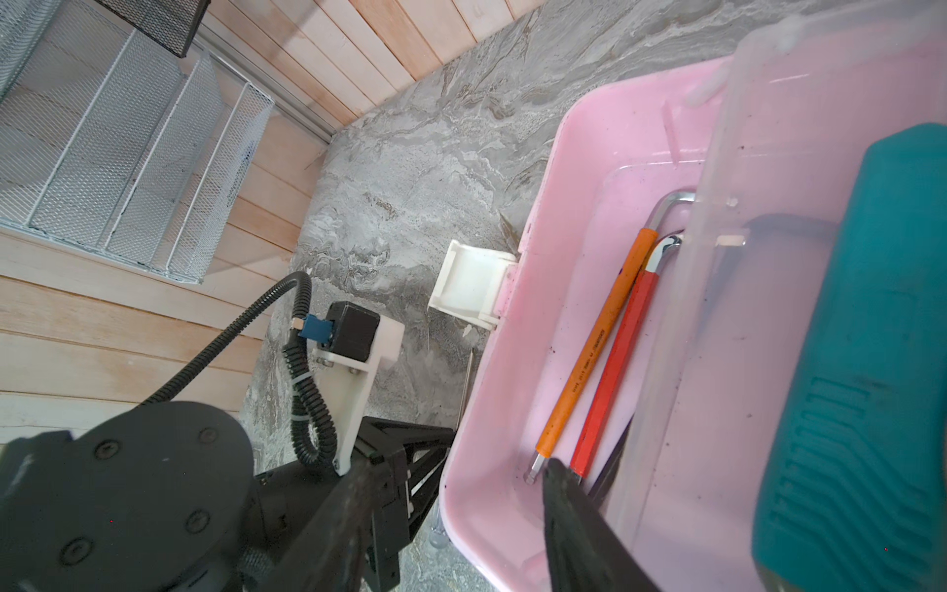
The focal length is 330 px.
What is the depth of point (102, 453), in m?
0.106
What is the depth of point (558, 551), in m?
0.081
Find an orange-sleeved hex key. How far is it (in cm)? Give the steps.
Position in the image: (682, 196)
Edge pixels: (535, 450), (680, 190)
Size in the image = √((680 − 535)² + (450 − 190)²) = 298 px
Real size ≈ 19.0 cm
Distance from the camera = focal length × real size ÷ size in the image = 330 × 19.0 ÷ 298 = 21.0 cm
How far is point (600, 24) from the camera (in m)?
0.321
